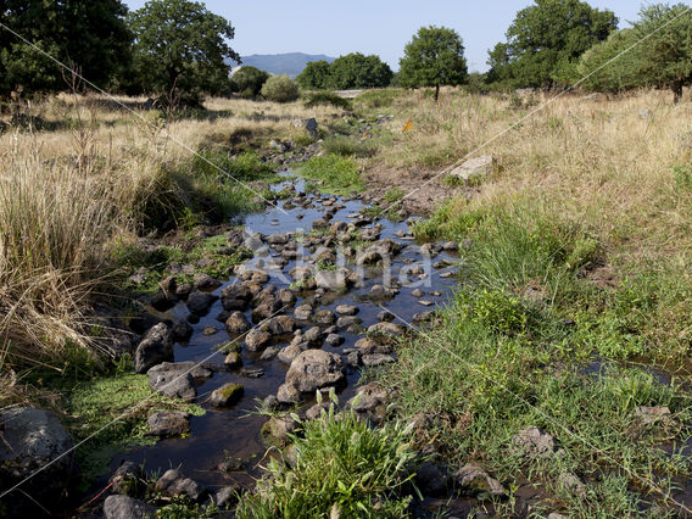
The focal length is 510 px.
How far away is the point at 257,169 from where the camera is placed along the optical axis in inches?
521

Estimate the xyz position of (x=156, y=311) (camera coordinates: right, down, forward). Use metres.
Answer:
(-2.04, 0.56, 5.39)

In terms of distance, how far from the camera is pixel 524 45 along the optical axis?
3736 centimetres

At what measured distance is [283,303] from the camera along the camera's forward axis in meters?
5.51

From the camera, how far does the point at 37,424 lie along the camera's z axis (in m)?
2.92

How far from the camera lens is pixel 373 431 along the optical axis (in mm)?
3042

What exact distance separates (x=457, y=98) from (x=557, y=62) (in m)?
21.9

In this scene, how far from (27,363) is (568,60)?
37447 mm

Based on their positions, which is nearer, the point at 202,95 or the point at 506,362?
the point at 506,362

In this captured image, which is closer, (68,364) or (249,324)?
(68,364)

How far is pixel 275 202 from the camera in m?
10.4

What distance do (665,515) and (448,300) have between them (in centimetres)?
293

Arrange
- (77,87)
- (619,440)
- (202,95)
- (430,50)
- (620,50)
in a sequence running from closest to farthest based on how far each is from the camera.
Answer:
(619,440)
(77,87)
(620,50)
(202,95)
(430,50)

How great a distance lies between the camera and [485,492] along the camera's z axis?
9.49 ft

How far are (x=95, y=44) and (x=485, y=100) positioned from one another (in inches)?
534

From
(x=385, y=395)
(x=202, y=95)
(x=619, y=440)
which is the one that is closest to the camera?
(x=619, y=440)

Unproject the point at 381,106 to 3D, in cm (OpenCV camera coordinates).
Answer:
(253, -1083, 3595)

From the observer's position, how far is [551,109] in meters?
11.1

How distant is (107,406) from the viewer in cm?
365

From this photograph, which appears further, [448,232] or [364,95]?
[364,95]

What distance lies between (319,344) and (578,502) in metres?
2.54

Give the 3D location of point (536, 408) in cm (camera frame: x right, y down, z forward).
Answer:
(125, 98, 335)

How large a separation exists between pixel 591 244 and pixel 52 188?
5.45 metres
